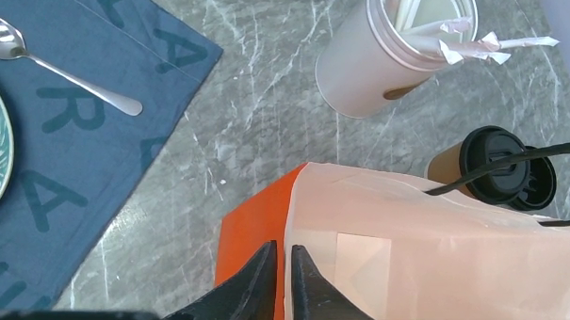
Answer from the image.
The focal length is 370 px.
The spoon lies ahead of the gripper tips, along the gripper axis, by 10 inches.
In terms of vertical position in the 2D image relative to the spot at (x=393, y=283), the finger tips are further up.
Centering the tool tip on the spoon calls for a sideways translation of 11 inches to the left.
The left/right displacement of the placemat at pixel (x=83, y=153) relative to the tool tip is 8 inches to the left.
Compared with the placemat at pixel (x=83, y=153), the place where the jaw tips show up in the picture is lower.
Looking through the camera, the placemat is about 14 inches away.
